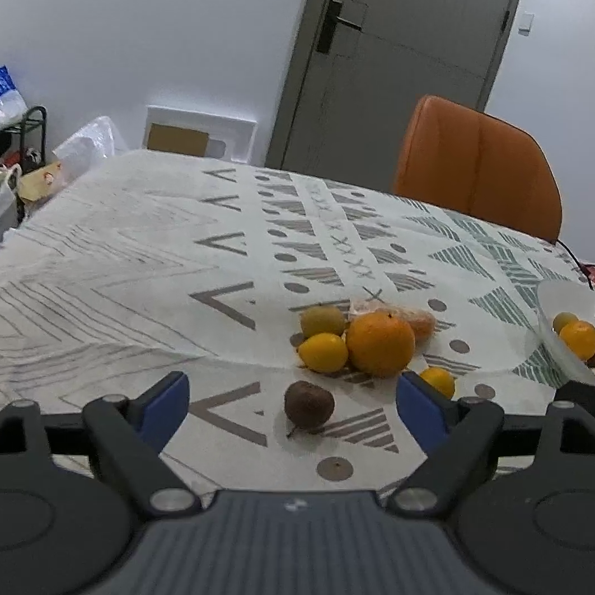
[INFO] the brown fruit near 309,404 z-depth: 19.4cm
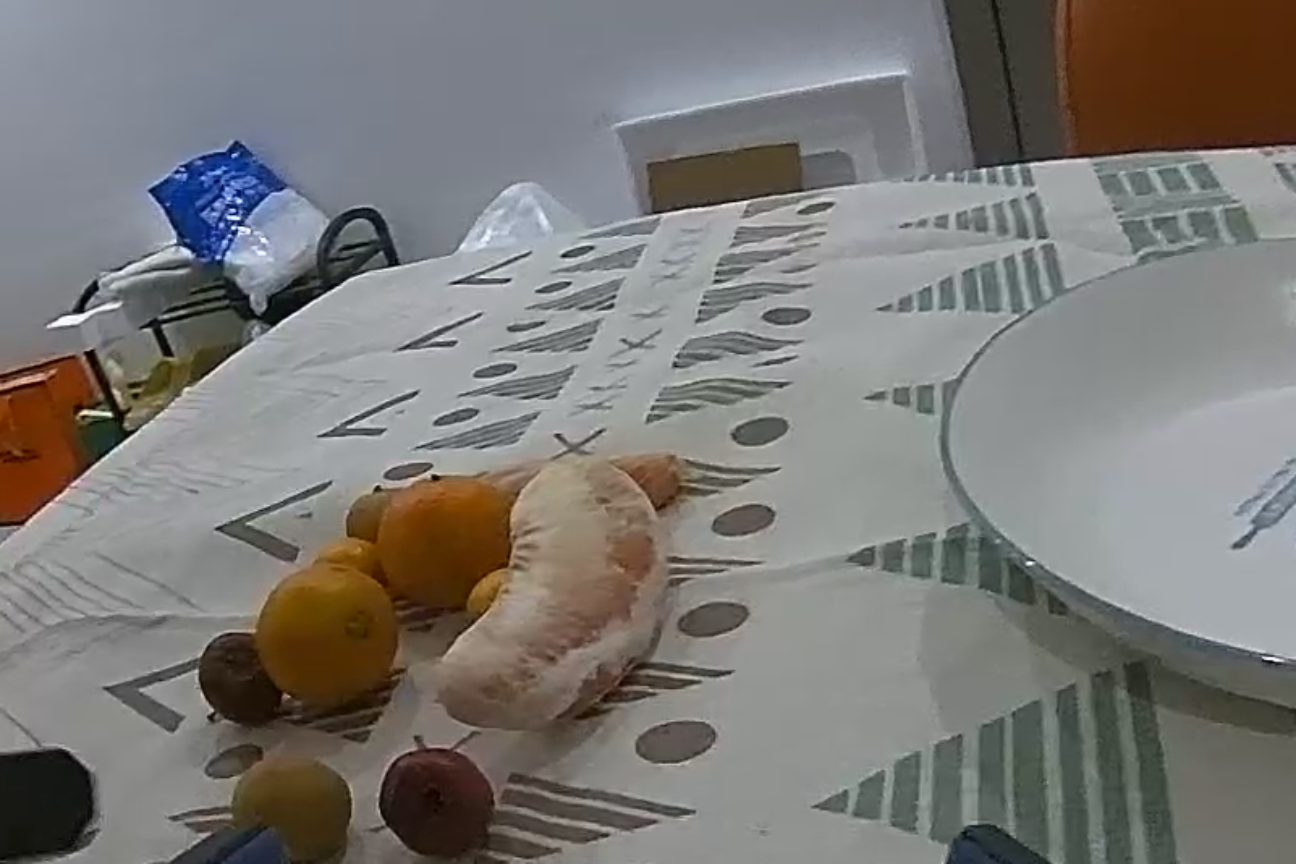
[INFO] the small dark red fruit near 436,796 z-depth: 25.5cm
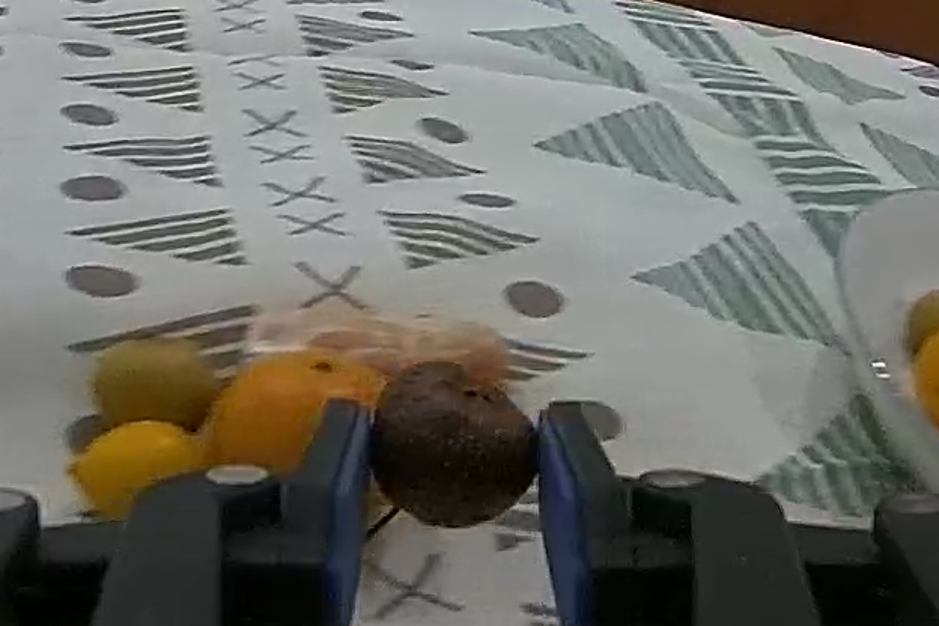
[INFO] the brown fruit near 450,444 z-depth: 13.9cm
